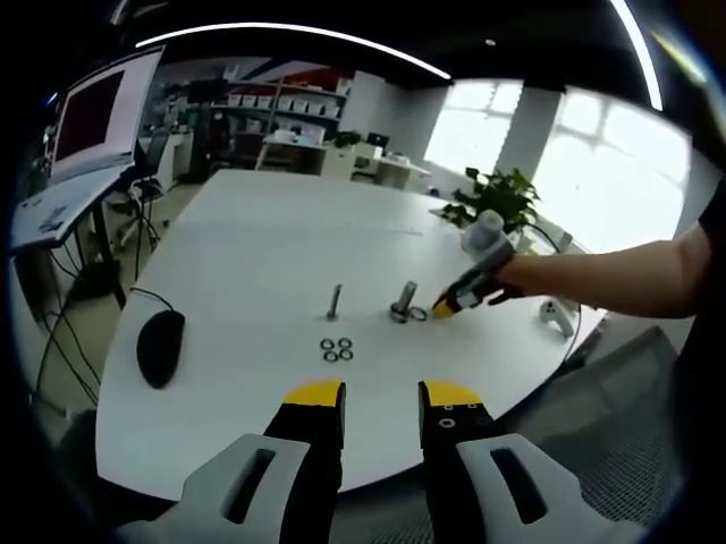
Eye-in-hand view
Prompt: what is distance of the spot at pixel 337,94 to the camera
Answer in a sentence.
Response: From the viewpoint of this photo, the spot at pixel 337,94 is 420.7 centimetres away.

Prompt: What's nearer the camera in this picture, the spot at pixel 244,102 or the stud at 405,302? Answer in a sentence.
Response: Of the spot at pixel 244,102 and the stud at 405,302, the shallower in depth is the stud at 405,302.

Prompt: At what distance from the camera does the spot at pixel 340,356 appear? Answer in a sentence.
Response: The depth at the spot at pixel 340,356 is 29.9 centimetres.

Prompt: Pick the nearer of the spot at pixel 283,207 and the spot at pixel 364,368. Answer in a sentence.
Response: In the depth comparison of the spot at pixel 283,207 and the spot at pixel 364,368, the closer one is the spot at pixel 364,368.

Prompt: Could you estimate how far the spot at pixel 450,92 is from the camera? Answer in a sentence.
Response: The spot at pixel 450,92 lies at roughly 339.5 centimetres from the camera.

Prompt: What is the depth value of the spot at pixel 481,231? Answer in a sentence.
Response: The spot at pixel 481,231 has a depth from the camera of 31.3 centimetres.

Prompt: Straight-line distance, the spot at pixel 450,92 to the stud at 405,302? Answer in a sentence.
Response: The spot at pixel 450,92 and the stud at 405,302 sit about 481.9 centimetres from each other.

